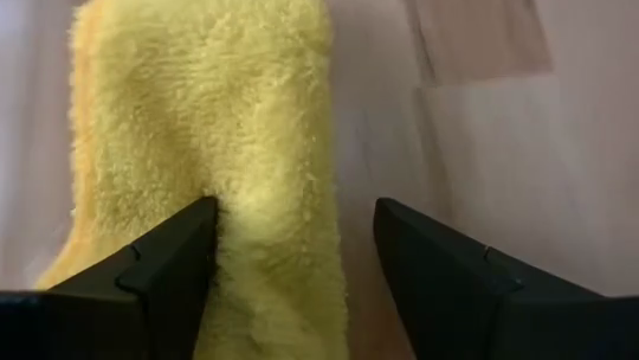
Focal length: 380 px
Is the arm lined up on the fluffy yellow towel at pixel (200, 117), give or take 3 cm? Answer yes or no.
No.
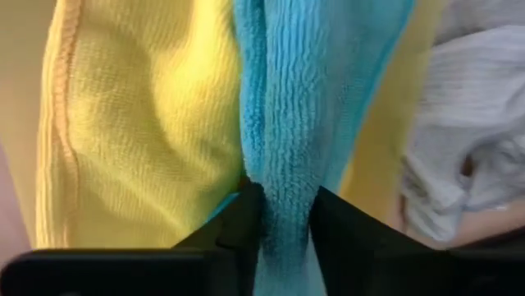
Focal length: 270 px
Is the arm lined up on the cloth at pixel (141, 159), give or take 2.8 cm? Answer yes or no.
No.
